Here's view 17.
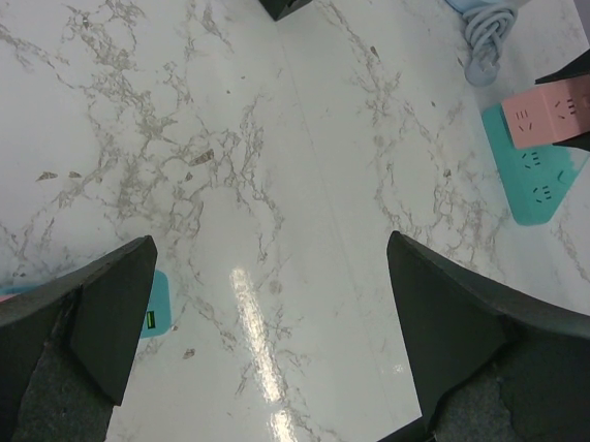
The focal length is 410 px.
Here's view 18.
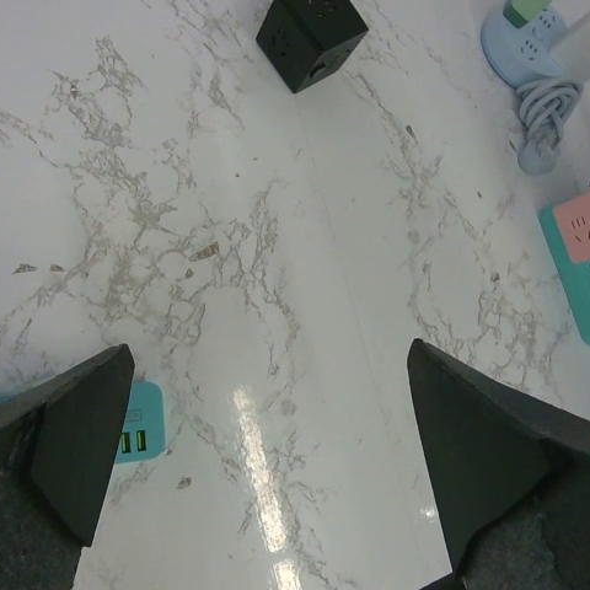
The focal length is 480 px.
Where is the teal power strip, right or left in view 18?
left
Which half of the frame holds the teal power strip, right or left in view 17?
right
